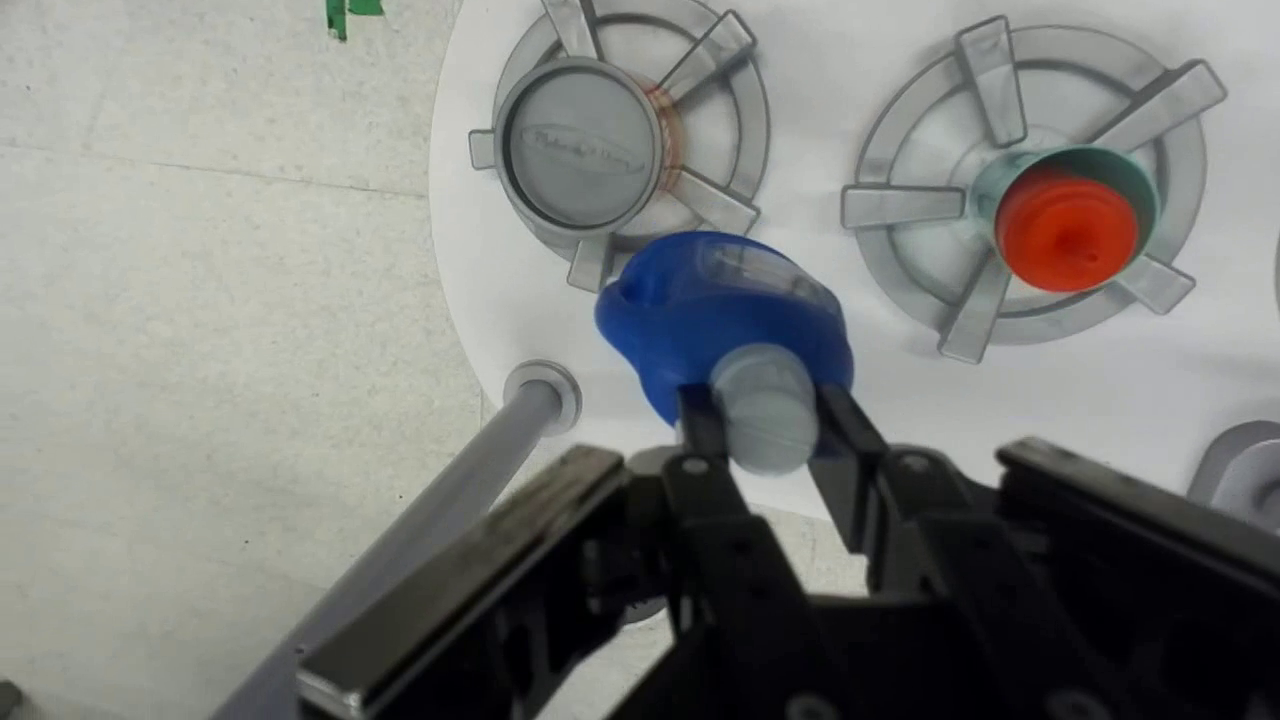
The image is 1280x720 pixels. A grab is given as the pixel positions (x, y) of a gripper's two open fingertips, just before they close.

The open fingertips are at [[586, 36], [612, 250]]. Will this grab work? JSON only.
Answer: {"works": true}

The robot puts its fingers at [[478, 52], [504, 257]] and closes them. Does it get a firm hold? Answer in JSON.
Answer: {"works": false, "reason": "slips"}

